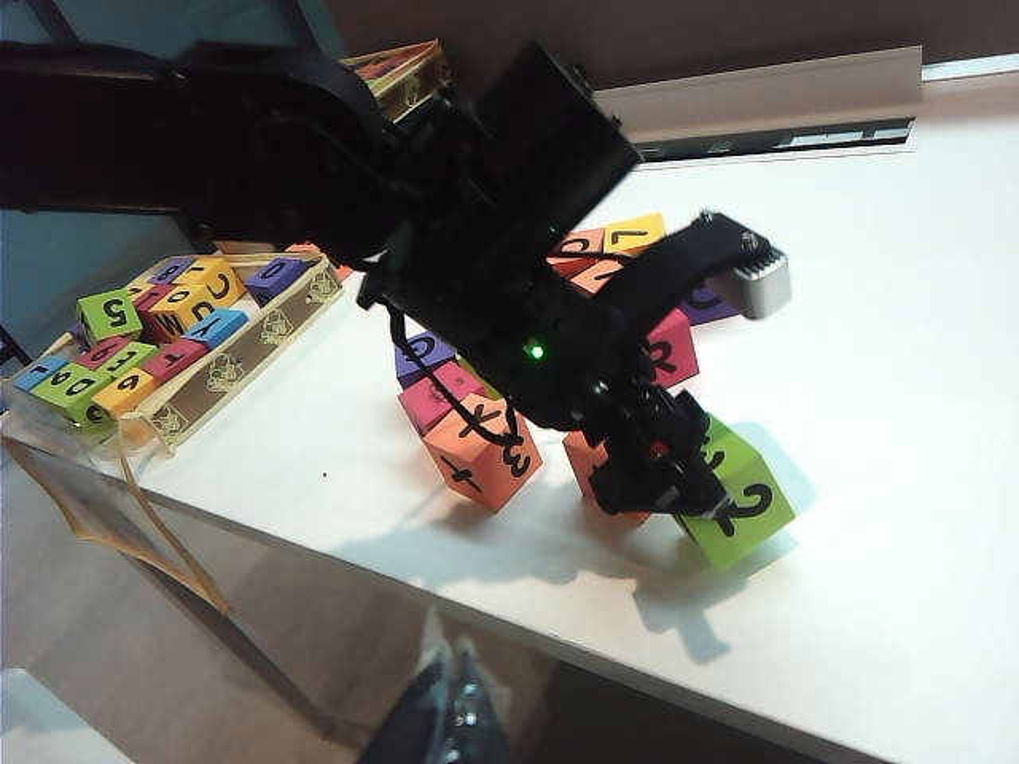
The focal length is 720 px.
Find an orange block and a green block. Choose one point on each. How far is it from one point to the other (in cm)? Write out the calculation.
Orange block: pixel (483, 470), depth ~ 46.2 cm
Green block: pixel (107, 314), depth ~ 81.4 cm
Offset in the image plane ~ 45.7 cm
Depth offset = 81.4 - 46.2 = 35.2 cm
Total distance = sqrt(offset in the image plane**2 + depth offset**2) = sqrt(45.7**2 + 35.2**2) = 57.7 cm
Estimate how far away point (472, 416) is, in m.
0.459
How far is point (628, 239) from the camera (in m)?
0.604
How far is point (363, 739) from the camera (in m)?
1.193
